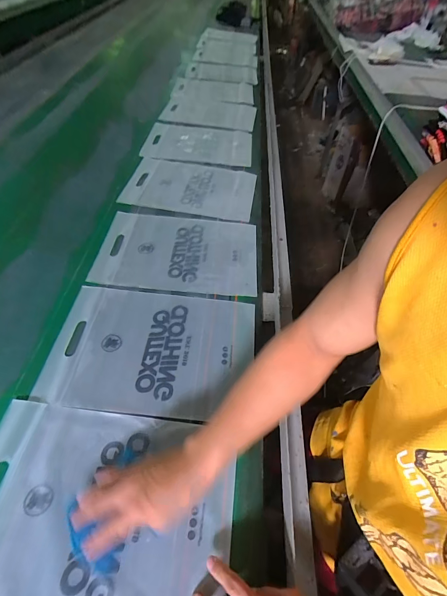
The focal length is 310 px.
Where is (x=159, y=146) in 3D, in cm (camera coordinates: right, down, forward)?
(-21.0, -49.7, 101.0)

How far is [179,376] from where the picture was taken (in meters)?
0.55

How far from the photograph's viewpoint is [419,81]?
161.3 cm

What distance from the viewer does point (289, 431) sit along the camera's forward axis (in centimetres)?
49.8

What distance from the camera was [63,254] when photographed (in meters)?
0.73

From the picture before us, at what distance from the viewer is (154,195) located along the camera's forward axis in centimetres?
84.4

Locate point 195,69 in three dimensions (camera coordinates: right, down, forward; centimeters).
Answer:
(-12.9, -107.6, 144.7)

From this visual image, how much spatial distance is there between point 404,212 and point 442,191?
0.110 ft

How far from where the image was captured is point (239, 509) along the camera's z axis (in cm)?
42.9

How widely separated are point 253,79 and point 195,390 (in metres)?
1.53

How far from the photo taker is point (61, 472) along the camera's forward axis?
1.463 feet

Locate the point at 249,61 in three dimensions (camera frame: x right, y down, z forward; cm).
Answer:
(13.5, -121.2, 157.8)

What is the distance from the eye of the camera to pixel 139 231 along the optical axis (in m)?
0.76

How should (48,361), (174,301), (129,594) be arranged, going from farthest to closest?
(174,301)
(48,361)
(129,594)

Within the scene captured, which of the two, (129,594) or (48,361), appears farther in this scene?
(48,361)

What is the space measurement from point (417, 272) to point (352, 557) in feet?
1.05

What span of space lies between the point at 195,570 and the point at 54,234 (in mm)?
722

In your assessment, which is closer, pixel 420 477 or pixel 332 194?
pixel 420 477

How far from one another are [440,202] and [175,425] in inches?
17.68

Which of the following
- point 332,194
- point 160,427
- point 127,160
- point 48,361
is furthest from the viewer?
point 332,194

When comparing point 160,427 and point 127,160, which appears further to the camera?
point 127,160

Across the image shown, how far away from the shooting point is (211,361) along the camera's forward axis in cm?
57.1

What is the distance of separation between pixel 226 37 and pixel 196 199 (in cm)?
154.8
